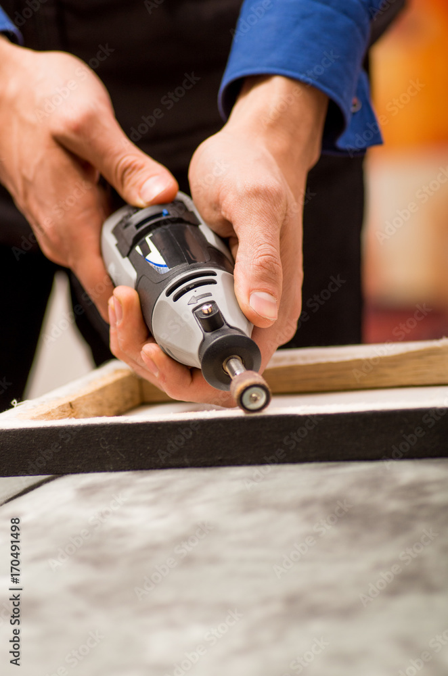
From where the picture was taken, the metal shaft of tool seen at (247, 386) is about 42.2 cm away.
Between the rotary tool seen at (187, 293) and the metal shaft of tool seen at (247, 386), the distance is 10.5 cm.
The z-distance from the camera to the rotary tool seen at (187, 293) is 50.6 cm.
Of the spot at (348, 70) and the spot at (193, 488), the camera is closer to the spot at (193, 488).
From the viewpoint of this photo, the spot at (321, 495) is 40.6 cm away.
